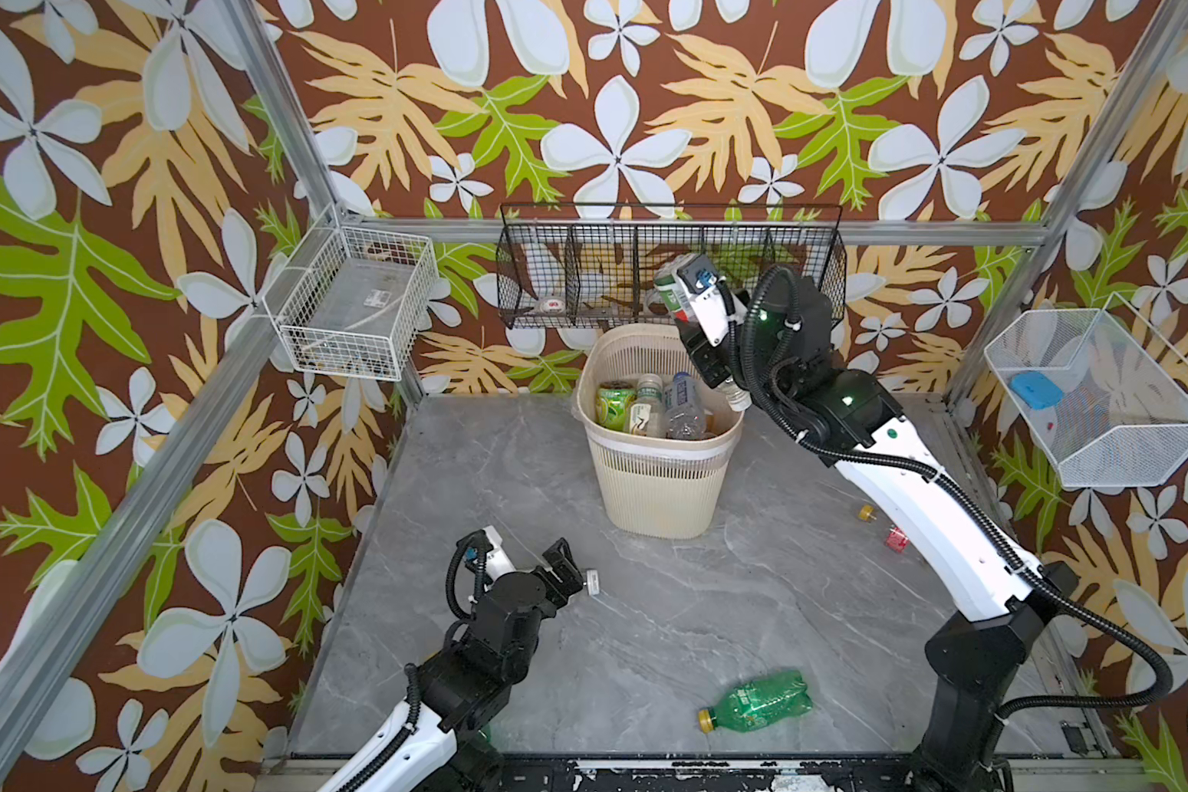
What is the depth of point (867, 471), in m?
0.498
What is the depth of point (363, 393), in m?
1.061
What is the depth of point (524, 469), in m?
1.106
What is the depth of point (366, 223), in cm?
94.0
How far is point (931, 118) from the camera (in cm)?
81.9
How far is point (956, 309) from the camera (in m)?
1.089
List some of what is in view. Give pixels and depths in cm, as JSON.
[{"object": "white mesh basket", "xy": [1105, 402], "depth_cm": 83.4}, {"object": "blue object in basket", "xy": [1034, 388], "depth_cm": 87.4}, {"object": "white wire basket", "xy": [352, 300], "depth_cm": 87.0}]
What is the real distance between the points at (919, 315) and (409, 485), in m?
1.050
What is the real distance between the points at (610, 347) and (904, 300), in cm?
58.1
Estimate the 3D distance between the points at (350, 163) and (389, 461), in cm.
55.5
